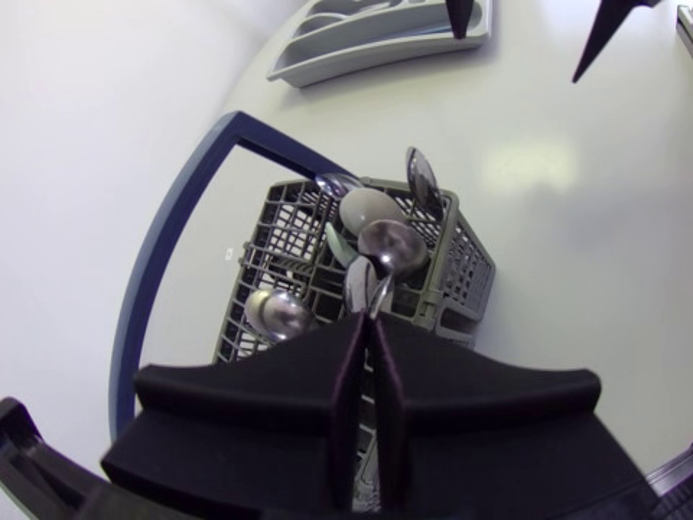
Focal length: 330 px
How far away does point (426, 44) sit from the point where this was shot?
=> The camera is separated from point (426, 44) by 315 millimetres.
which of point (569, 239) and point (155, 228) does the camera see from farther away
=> Looking at point (569, 239) and point (155, 228), the one further back is point (569, 239).
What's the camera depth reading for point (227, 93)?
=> In this image, the depth of point (227, 93) is roughly 720 millimetres.
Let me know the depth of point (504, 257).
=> In this image, the depth of point (504, 257) is roughly 239 millimetres.
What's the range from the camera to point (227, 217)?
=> Seen from the camera, point (227, 217) lies at a depth of 504 millimetres.
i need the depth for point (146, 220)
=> The camera is separated from point (146, 220) by 604 millimetres.
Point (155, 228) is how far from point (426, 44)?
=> The estimated distance from point (155, 228) to point (426, 44) is 357 millimetres.
